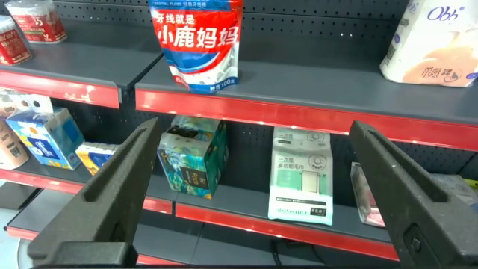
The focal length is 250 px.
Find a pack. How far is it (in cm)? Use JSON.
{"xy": [196, 25], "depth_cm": 38.2}
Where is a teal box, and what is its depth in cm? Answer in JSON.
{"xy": [47, 131], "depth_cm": 81.5}
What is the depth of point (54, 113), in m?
0.842
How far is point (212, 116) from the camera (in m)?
0.457
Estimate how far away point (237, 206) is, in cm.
76.1
